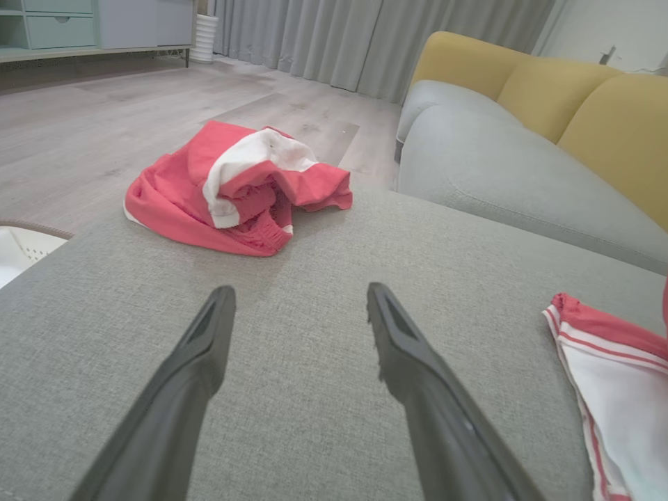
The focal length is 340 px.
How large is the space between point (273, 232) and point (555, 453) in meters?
0.239

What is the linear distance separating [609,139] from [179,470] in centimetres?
159.4

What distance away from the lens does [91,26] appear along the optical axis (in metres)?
1.688

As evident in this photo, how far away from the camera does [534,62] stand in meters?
2.234

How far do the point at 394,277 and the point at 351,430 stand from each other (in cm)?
14.6

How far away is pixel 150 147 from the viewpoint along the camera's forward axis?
129.0cm

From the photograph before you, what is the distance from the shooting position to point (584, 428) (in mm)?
224

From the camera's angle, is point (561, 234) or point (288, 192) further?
point (561, 234)

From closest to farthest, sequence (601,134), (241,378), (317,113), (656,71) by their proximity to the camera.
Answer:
(241,378) → (601,134) → (656,71) → (317,113)

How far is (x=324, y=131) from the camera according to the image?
2.102m

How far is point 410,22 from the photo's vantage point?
3354 mm

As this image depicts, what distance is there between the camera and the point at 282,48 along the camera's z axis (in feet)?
11.813

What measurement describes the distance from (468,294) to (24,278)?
36.0 centimetres

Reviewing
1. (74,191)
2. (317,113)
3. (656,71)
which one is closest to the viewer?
(74,191)

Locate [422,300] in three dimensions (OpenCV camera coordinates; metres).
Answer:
(0.072, 0.041, 0.287)

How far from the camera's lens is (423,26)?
10.985 ft

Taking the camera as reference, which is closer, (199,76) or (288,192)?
(288,192)

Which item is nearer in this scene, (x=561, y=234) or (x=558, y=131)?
(x=561, y=234)

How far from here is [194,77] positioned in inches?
98.15

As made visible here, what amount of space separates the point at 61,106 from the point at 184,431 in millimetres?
1936

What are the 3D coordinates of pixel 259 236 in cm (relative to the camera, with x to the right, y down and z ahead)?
(-6.2, -1.2, 27.8)

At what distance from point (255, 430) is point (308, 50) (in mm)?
4045

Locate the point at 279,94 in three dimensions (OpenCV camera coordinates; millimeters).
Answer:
(-431, -1219, 2671)
